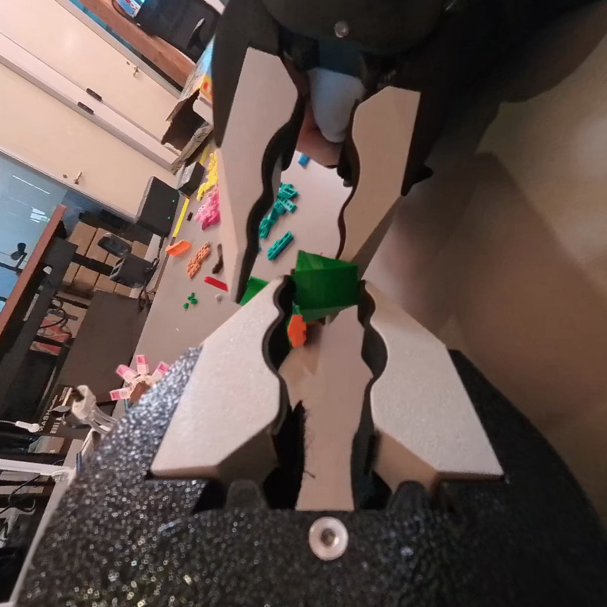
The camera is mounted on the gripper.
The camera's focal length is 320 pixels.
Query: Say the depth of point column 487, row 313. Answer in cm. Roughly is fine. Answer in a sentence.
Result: The z-distance from the camera to point column 487, row 313 is 14 cm.
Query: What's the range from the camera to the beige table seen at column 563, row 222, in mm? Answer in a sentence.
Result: The distance between the lens and the beige table seen at column 563, row 222 is 130 mm.
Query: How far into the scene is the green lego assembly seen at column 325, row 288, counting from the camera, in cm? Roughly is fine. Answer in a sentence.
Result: The distance from the camera to the green lego assembly seen at column 325, row 288 is 13 cm.
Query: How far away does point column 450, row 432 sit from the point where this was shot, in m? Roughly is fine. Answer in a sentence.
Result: The camera sees point column 450, row 432 at a depth of 0.07 m.
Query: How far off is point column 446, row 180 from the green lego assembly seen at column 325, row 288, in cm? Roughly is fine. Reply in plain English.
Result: Straight-line distance, the green lego assembly seen at column 325, row 288 to point column 446, row 180: 12 cm.
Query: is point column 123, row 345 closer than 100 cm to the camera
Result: Yes.
